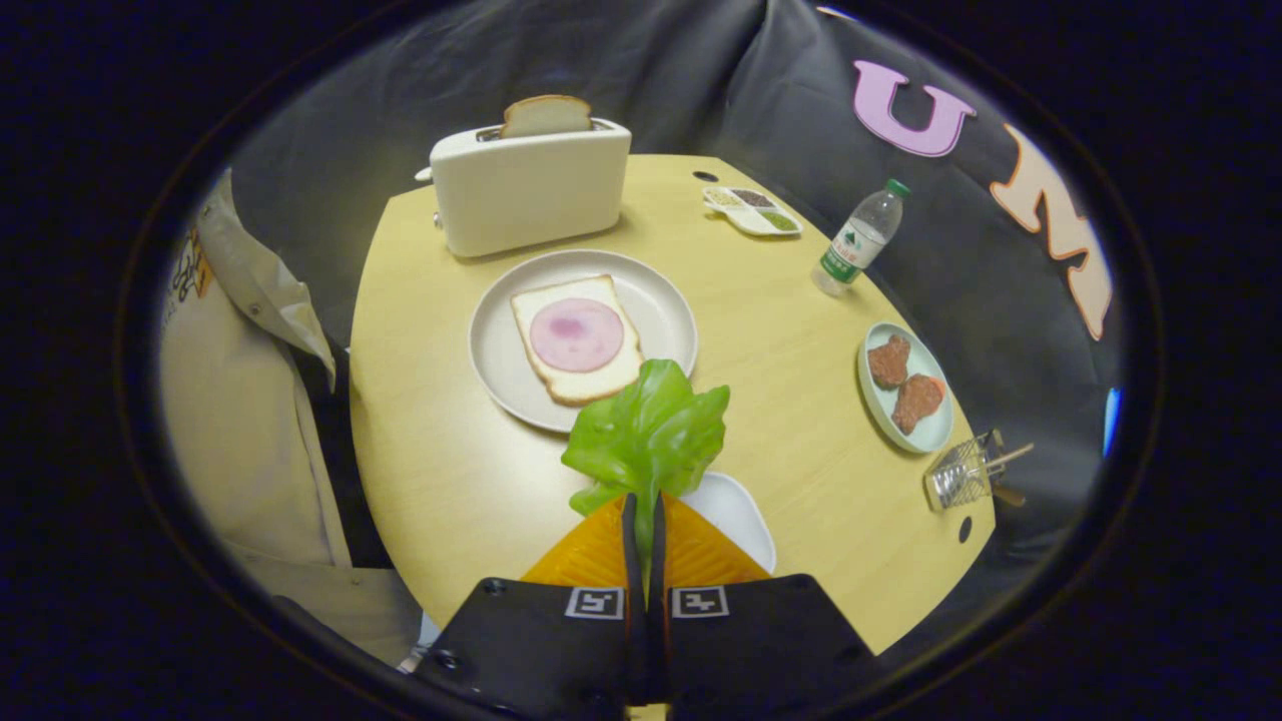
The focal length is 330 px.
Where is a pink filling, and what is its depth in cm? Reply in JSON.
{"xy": [576, 328], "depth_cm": 28.0}
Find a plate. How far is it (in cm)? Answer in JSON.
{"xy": [652, 301], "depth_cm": 33.1}
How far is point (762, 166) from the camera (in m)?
0.650
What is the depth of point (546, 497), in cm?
22.9
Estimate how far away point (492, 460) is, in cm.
23.5
